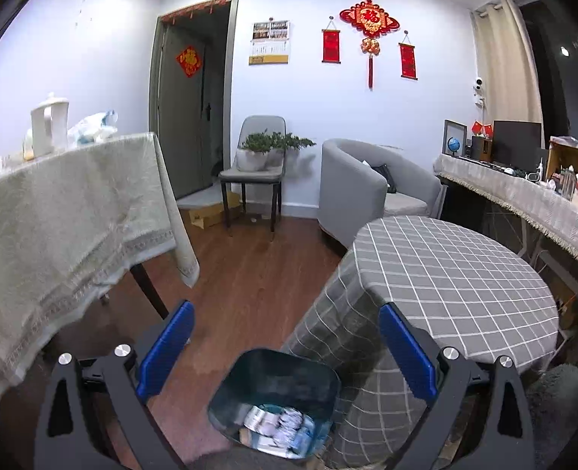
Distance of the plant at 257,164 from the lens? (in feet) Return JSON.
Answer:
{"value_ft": 4.8}
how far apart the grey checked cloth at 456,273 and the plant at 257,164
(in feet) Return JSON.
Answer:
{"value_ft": 4.5}
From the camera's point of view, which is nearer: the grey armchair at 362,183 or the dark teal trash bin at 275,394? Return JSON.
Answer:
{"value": "dark teal trash bin"}
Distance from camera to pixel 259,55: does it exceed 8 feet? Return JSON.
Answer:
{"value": false}
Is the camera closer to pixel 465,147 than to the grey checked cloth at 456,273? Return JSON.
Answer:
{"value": false}
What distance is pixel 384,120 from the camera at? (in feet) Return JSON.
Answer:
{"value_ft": 5.0}
